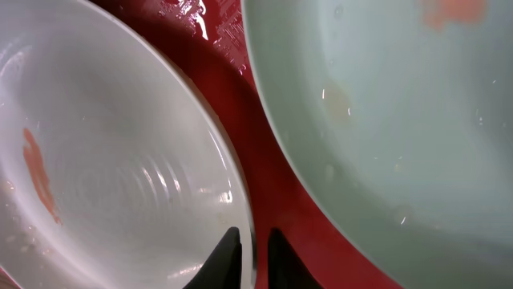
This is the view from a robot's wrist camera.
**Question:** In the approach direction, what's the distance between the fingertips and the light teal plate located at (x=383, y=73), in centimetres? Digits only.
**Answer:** 0.5

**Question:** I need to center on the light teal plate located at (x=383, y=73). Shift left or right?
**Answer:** right

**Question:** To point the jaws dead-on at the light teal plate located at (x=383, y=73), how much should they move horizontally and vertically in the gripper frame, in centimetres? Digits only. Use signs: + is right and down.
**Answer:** (3.8, -5.8)

